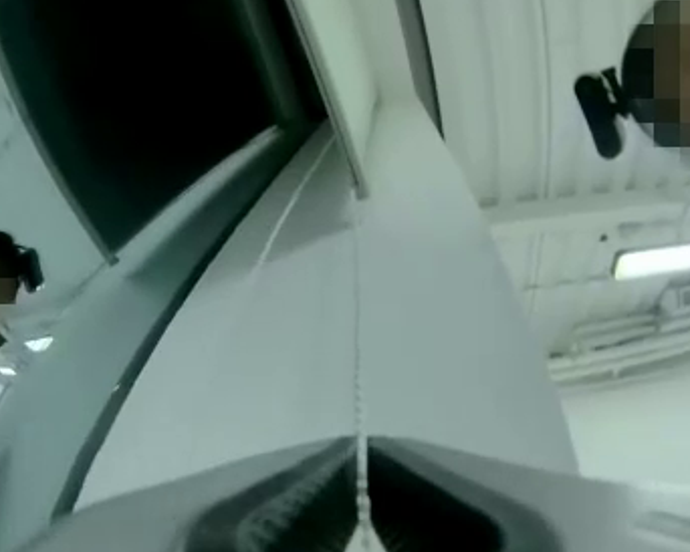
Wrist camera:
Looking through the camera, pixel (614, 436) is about 1731 mm away.
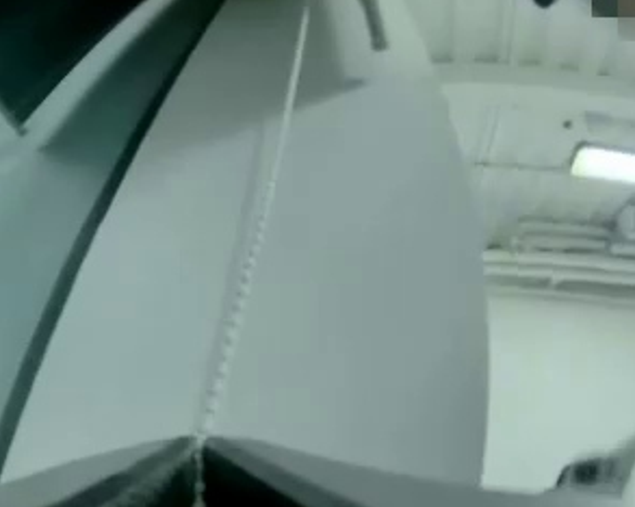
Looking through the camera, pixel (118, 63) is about 526 mm away.
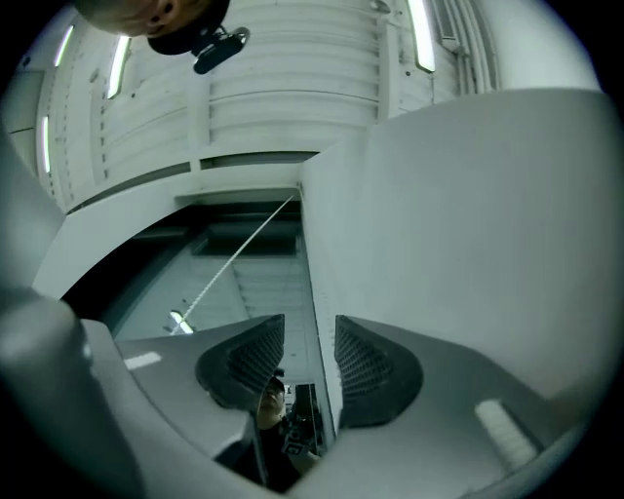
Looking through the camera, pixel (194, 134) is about 811 mm away.
